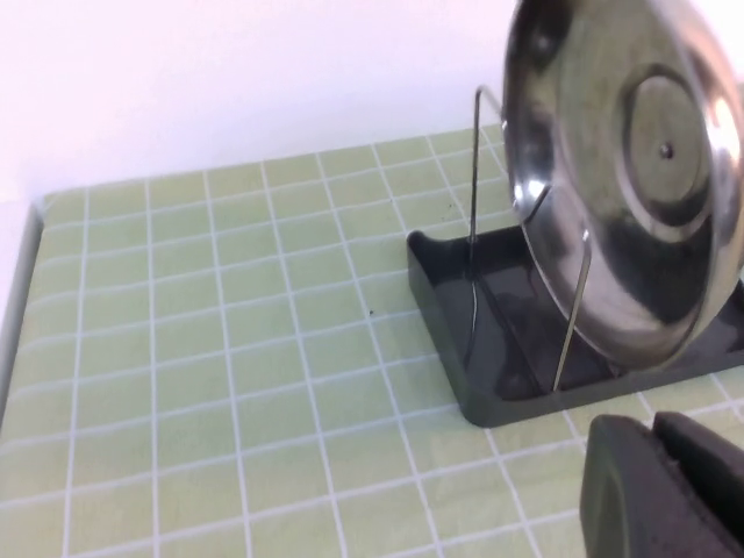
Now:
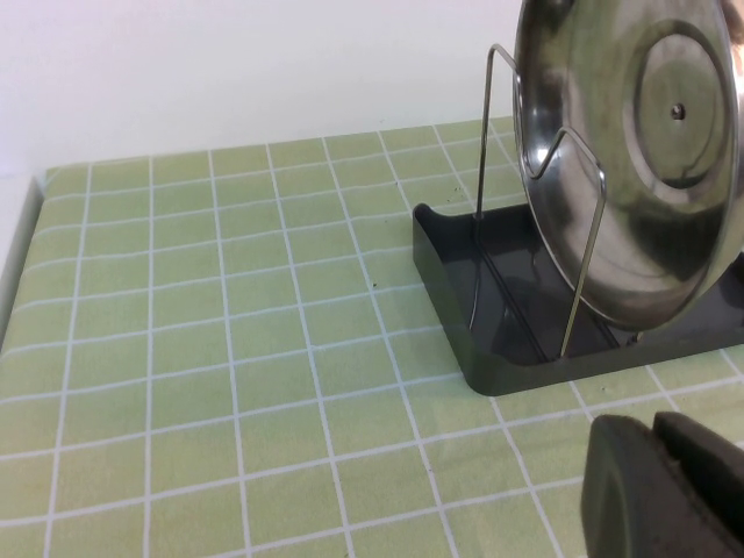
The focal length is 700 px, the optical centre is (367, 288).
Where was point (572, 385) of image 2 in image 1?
[565, 414]
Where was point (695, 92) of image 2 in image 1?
[682, 134]
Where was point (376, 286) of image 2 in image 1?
[372, 313]
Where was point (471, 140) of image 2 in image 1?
[464, 151]
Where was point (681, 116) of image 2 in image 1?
[669, 155]
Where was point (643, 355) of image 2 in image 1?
[635, 382]
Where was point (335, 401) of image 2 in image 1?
[335, 436]
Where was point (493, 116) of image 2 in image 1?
[485, 125]
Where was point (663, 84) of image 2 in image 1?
[650, 121]
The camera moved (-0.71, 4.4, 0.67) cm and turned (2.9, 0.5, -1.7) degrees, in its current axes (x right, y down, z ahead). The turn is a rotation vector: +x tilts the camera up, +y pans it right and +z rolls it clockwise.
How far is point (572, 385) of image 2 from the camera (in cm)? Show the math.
Match in image 1: (565, 414)
Lens distortion: small
Without the rotation = (565, 414) rotated by (-2.9, -0.5, 1.7) degrees = (556, 456)
Parallax in y = 456 − 385 = 71 px
Pixels from centre = 456 − 288 = 168 px
Depth = (focal length × move down − pixels from centre × move ahead) ÷ parallax = (700 × 4.4 − 168 × 0.67) ÷ 71 = (3080 − 112.56) ÷ 71 = 2967.44 ÷ 71 = 41.8 cm
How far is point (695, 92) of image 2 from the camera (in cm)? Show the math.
Match in image 1: (682, 134)
Lens distortion: small
Without the rotation = (682, 134) rotated by (-2.9, -0.5, 1.7) degrees = (676, 180)
Parallax in y = 180 − 92 = 88 px
Pixels from centre = 180 − 288 = -108 px
Depth = (focal length × move down − pixels from centre × move ahead) ÷ parallax = (700 × 4.4 − (-108) × 0.67) ÷ 88 = (3080 − (-72.36)) ÷ 88 = 3152.36 ÷ 88 = 35.8 cm
